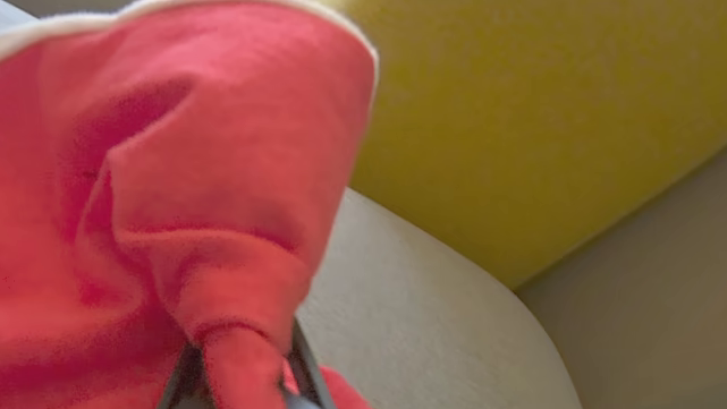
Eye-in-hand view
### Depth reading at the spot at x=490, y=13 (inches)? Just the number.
16.6

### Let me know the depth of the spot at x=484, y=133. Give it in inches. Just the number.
18.3

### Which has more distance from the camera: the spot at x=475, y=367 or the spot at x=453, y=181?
spot at x=453, y=181

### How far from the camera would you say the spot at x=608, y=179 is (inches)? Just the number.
19.2

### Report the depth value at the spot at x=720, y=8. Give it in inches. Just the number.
16.4

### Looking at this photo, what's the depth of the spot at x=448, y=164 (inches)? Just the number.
19.1

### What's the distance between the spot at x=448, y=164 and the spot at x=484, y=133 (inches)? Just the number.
1.5

